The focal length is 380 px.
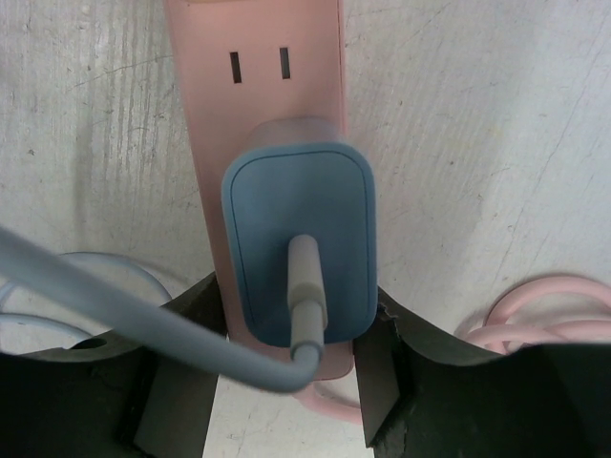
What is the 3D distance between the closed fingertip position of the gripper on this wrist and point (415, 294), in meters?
0.057

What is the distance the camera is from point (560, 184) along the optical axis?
0.495ft

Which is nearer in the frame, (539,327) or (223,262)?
(223,262)

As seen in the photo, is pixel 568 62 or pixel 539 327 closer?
pixel 568 62

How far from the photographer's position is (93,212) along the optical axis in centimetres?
13.5

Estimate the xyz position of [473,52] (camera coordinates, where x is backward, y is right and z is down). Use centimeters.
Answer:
(-12.8, 5.8, -6.3)

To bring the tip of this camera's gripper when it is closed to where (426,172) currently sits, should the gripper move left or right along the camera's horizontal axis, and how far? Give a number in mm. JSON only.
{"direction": "right", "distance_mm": 52}

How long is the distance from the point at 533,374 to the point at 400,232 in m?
0.118

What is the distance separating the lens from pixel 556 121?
14.0 centimetres

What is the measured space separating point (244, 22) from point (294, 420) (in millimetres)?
173

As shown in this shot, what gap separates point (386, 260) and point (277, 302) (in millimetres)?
79

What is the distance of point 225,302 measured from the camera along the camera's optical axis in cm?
12.1

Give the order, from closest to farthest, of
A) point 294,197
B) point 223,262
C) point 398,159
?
point 294,197 < point 223,262 < point 398,159

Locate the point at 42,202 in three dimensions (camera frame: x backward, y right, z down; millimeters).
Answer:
(-132, -94, -11)

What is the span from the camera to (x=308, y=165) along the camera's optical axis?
0.251 ft

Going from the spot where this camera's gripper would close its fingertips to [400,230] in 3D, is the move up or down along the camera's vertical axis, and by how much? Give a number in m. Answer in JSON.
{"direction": "up", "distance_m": 0.018}

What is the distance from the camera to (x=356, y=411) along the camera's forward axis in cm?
18.5

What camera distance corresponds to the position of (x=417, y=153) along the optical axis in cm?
13.9

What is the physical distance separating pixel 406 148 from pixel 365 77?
30mm

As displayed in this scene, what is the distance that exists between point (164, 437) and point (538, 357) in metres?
0.077

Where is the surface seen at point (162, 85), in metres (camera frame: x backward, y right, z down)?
(-0.122, -0.047, -0.049)

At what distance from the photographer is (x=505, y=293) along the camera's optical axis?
169 mm

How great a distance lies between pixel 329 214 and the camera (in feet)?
0.262

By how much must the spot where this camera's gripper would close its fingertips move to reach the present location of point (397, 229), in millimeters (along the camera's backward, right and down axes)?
(-1, 43, -19)

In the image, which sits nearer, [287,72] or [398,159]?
[287,72]

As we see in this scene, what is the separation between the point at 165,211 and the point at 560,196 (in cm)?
15.8

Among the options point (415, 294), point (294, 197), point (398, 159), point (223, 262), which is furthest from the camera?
point (415, 294)
